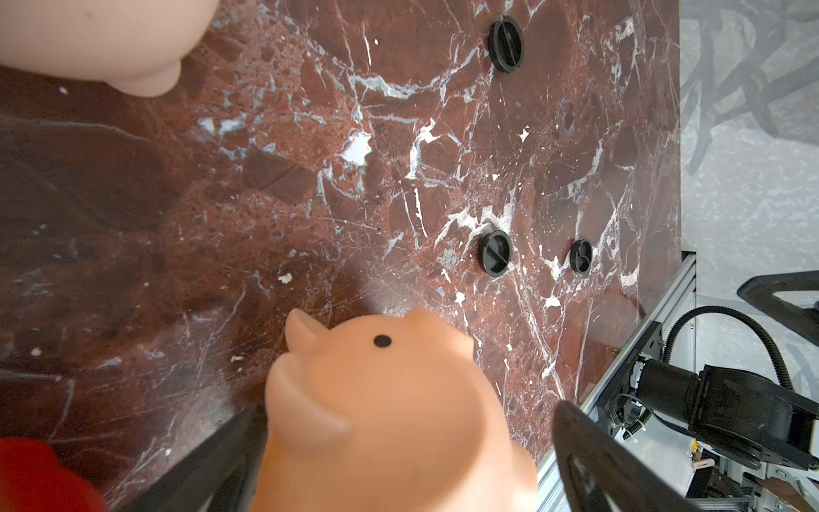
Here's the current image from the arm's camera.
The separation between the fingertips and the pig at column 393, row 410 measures 0.010 m.
